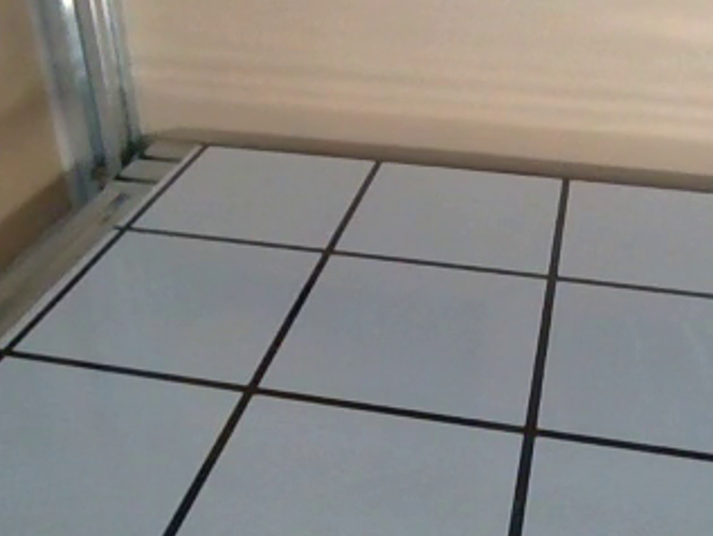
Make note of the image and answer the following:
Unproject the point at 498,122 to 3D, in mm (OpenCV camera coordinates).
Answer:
(78, -80, 491)

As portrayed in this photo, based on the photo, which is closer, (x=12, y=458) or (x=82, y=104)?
(x=12, y=458)

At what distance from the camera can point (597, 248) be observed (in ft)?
1.309

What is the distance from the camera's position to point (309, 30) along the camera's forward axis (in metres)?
0.497

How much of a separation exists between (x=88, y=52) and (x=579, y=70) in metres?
0.273

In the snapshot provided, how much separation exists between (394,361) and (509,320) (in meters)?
0.052

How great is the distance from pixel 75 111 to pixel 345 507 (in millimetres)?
342

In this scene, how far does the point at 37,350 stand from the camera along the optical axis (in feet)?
1.128

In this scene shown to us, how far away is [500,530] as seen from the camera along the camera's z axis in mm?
259

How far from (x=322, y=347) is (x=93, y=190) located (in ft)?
0.833

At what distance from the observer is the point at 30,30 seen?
494 mm

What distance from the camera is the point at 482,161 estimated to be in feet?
1.608

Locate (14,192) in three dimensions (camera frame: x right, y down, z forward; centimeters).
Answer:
(-18.6, -4.1, 49.3)

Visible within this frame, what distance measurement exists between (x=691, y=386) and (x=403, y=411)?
105mm

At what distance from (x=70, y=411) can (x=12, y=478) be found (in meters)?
0.034

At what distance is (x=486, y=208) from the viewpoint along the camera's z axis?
17.07 inches

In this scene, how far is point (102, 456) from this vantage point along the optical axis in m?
0.291

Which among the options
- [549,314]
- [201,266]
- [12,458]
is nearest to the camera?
[12,458]

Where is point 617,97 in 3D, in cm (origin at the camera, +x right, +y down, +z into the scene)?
(13.8, -9.0, 46.8)

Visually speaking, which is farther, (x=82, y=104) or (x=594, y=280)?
(x=82, y=104)

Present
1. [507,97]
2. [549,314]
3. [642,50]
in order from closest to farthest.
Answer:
[549,314], [642,50], [507,97]

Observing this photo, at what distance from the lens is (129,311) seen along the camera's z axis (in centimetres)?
36.5

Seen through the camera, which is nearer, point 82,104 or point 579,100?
point 579,100
